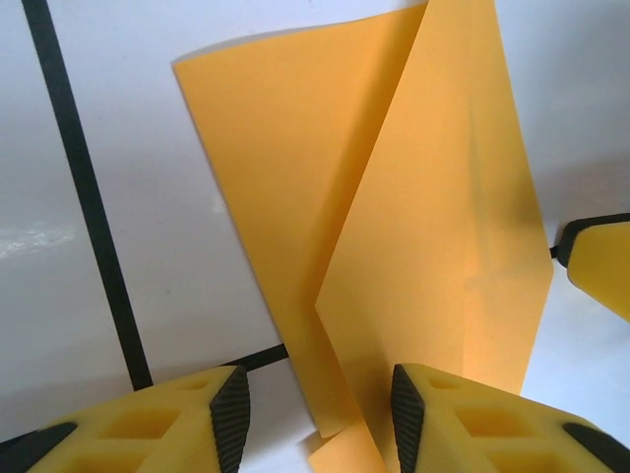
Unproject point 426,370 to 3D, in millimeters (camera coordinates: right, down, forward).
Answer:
(25, 29, 84)

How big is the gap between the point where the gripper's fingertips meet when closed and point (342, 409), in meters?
0.017

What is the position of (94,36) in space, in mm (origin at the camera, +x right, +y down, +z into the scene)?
(-42, -39, 74)

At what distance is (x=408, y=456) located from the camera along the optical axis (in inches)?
3.21

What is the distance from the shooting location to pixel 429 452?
0.067 m

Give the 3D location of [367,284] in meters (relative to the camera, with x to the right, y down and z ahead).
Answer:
(0.014, 0.012, 0.102)

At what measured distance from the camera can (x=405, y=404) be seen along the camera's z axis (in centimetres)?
8.3

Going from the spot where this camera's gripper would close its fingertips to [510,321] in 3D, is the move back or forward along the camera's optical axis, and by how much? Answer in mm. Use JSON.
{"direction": "forward", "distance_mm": 33}

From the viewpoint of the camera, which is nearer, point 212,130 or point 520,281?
point 212,130

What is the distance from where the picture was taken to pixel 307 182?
0.095 metres

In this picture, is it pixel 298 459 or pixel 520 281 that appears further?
pixel 520 281

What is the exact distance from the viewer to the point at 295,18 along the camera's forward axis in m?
0.089

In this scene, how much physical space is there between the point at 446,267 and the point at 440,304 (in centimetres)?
1.1

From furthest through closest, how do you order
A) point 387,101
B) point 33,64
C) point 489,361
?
point 489,361 → point 387,101 → point 33,64

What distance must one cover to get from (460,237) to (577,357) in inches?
3.02

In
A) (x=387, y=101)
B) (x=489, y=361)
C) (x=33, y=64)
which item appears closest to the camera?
(x=33, y=64)

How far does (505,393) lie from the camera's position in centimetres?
7.3

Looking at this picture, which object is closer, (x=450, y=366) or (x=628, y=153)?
(x=450, y=366)

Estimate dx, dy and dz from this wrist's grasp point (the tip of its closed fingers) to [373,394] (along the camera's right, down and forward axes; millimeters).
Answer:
(15, 8, 11)

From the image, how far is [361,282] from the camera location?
102 mm

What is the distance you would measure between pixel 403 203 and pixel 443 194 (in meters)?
0.014

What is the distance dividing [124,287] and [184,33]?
5.4 cm

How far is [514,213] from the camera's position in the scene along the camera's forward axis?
0.402 ft

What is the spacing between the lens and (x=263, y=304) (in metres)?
0.093

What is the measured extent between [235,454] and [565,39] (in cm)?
15.5

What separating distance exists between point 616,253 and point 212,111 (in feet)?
0.318

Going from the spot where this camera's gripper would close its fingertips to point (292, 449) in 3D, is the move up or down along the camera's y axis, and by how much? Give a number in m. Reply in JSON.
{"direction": "down", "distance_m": 0.020}
